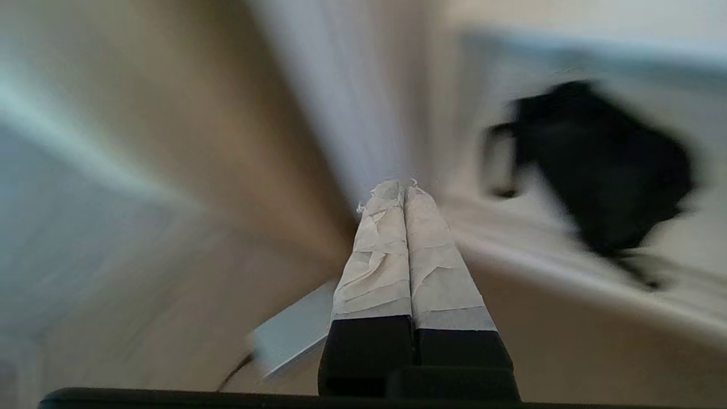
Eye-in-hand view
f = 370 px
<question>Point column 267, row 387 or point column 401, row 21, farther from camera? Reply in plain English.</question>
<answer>Of point column 267, row 387 and point column 401, row 21, the camera is farther from point column 267, row 387.</answer>
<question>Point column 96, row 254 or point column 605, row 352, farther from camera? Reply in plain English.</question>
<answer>Of point column 96, row 254 and point column 605, row 352, the camera is farther from point column 96, row 254.</answer>
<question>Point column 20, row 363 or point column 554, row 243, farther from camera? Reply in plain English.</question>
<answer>Of point column 20, row 363 and point column 554, row 243, the camera is farther from point column 20, row 363.</answer>
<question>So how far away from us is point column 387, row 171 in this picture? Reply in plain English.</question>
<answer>Point column 387, row 171 lies at roughly 60.8 centimetres from the camera.</answer>
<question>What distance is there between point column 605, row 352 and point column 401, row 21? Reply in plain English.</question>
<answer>The estimated distance from point column 401, row 21 to point column 605, row 352 is 72.9 centimetres.</answer>
